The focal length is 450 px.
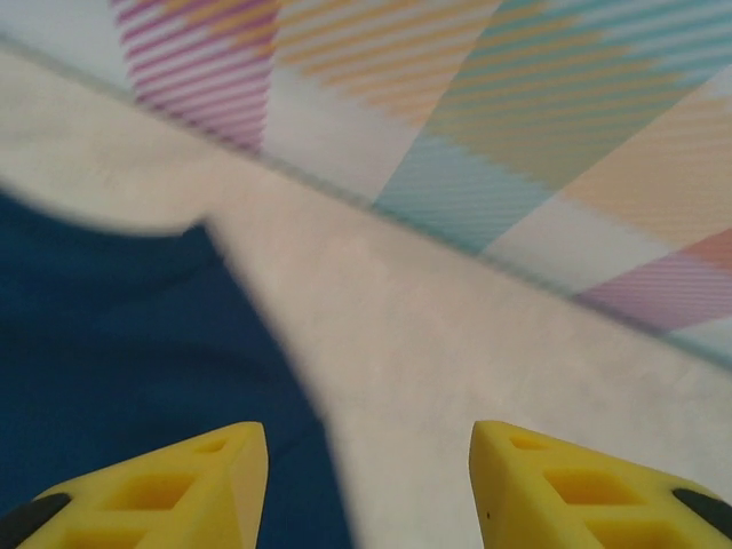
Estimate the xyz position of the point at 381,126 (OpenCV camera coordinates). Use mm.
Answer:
(12, -84, 253)

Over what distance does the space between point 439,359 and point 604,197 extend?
0.449 ft

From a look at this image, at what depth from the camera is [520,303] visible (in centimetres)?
32.1

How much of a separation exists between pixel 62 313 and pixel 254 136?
15.5 centimetres

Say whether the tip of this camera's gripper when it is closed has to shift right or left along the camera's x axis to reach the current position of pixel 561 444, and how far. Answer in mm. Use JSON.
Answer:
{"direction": "right", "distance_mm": 33}

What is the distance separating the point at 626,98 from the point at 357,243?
169 millimetres

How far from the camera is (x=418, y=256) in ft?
1.019

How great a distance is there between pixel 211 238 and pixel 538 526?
0.826ft

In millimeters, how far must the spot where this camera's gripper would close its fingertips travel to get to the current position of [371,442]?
182

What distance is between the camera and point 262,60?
9.26 inches

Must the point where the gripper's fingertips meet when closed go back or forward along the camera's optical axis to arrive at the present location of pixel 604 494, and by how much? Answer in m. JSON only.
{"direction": "back", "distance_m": 0.024}

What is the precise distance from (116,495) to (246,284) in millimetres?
211

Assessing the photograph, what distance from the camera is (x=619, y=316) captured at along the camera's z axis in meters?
0.352

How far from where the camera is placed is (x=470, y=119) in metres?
0.230

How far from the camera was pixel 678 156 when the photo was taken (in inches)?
8.38

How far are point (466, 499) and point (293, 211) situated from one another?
0.685 ft

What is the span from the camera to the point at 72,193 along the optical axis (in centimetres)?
26.3

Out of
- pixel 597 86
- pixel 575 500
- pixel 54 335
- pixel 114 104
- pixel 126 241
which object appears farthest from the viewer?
pixel 114 104

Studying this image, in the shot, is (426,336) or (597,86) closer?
(597,86)

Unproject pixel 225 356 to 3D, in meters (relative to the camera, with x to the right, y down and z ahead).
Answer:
(-0.075, 0.045, 0.250)

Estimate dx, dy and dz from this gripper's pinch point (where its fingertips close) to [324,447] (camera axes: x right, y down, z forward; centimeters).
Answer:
(-2.2, 6.3, 16.2)

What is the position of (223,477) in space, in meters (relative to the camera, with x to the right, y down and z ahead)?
(-0.021, 0.031, 0.069)

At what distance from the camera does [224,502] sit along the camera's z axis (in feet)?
0.226

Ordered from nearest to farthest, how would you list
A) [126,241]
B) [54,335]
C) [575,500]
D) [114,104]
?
[575,500] < [54,335] < [126,241] < [114,104]

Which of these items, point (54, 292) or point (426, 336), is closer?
point (54, 292)

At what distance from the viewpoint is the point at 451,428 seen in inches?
10.97

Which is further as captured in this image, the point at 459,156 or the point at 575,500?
the point at 459,156
